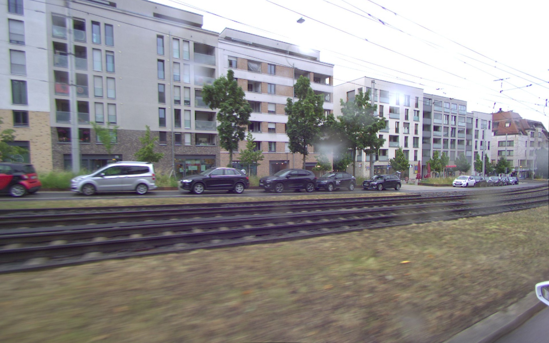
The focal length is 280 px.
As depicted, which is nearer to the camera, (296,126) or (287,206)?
(287,206)

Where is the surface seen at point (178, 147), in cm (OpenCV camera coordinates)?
(-1279, -324, 3686)

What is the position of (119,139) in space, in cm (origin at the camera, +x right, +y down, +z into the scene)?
(-1850, -393, 3325)

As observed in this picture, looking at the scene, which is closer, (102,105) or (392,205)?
(392,205)

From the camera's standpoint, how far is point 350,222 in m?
7.37

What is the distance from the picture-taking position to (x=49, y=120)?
29.7 metres

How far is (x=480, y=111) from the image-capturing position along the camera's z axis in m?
79.1

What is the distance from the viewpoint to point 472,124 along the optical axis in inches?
3057

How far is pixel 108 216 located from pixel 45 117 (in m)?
29.2

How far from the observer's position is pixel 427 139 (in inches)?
2652

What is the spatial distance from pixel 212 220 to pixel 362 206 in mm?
6208

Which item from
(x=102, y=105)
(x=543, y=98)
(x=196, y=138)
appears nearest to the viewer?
(x=543, y=98)

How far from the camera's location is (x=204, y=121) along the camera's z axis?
38.6 meters

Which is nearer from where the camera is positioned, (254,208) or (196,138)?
(254,208)

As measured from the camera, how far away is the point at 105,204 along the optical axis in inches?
375

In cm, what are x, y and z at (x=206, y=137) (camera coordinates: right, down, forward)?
(-1028, -506, 4096)

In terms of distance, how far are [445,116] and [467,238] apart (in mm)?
77169

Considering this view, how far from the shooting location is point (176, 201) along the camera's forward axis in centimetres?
1071

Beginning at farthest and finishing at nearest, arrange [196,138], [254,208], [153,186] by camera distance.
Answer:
1. [196,138]
2. [153,186]
3. [254,208]

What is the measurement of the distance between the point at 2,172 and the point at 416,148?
224 feet

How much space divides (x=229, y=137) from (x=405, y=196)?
12600 mm

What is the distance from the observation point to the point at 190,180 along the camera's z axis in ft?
55.2

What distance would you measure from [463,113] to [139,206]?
282 ft
